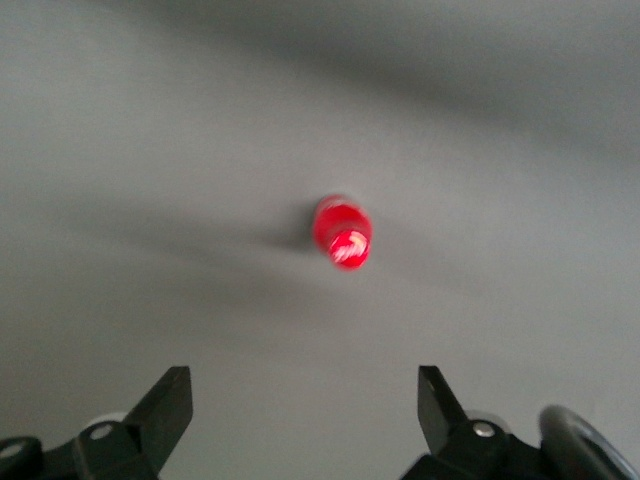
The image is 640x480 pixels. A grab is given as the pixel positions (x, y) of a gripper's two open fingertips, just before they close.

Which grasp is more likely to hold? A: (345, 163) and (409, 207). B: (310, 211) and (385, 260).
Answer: B

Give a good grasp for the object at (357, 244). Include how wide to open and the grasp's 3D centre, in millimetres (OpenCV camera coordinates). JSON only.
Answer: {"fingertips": [[312, 254], [374, 214]], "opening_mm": 55, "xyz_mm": [14, -4, 288]}

